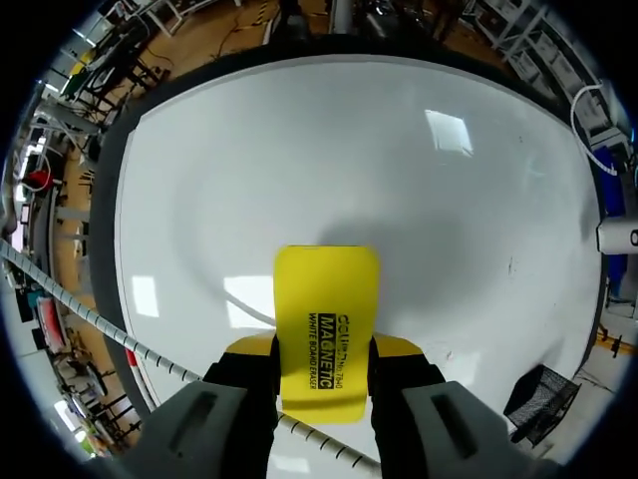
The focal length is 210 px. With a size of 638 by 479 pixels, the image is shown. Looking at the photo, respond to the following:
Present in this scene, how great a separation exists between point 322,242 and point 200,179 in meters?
0.13

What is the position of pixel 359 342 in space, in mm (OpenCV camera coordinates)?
(16, 44, 87)

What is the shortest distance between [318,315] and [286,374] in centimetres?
3.5

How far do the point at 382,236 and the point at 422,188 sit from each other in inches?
2.10

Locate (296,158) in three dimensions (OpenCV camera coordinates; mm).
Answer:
(-23, -70, 160)

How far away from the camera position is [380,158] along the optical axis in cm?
15.6

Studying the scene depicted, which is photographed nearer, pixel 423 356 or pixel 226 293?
pixel 423 356

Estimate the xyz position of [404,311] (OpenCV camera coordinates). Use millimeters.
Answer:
(64, 54, 153)

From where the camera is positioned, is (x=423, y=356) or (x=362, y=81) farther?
(x=362, y=81)

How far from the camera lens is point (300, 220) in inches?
6.24

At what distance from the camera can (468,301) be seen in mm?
150

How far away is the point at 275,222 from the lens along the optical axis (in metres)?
0.16

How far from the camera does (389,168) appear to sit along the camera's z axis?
15.6 cm

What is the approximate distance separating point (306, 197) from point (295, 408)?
14.3 cm

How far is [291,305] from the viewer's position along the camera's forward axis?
87mm

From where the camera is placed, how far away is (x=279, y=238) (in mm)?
159

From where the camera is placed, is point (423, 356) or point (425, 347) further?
point (425, 347)

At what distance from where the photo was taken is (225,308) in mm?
160

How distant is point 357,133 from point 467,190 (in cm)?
10.9

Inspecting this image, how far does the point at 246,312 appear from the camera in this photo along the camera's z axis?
0.523ft

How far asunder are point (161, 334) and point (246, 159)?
0.21 metres
